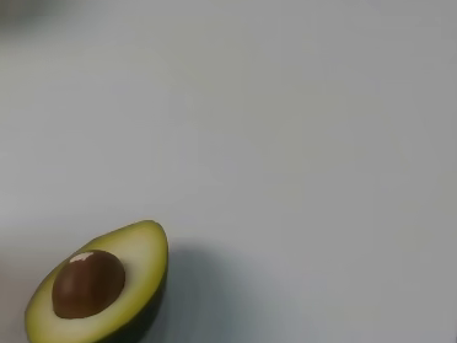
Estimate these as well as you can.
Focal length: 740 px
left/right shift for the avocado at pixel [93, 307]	Left by 1.0 inches.
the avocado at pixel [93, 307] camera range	13.7 inches.
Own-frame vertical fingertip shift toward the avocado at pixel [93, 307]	Down.
